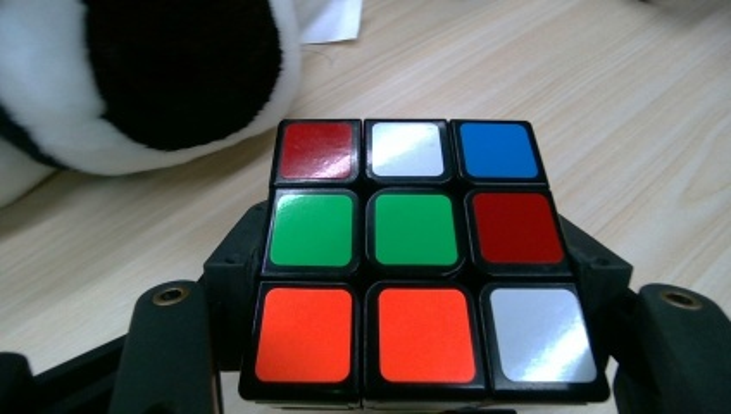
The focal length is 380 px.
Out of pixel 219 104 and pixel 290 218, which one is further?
pixel 219 104

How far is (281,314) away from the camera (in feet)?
0.19

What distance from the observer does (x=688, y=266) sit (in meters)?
0.15

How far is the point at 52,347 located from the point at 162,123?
0.10 metres

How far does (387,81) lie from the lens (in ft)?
0.69

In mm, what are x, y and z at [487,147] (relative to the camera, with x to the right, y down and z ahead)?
(24, -12, 73)

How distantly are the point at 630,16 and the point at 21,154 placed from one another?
33.3cm

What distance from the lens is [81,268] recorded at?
0.16 m

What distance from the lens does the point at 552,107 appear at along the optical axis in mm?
197

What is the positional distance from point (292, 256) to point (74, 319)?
0.14 m

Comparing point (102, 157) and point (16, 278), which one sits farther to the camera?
point (16, 278)

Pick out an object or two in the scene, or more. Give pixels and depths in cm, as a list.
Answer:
- plush panda [147, 81]: 12.0 cm
- scrambled colour cube [418, 259]: 6.1 cm

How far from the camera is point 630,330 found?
0.205ft

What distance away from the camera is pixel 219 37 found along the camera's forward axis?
0.13 m

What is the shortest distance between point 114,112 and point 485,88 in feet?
0.57

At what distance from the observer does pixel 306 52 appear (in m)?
0.23

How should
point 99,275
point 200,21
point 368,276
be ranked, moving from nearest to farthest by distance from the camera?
point 368,276 < point 200,21 < point 99,275

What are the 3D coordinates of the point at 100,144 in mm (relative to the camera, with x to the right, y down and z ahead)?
(-90, -22, 126)
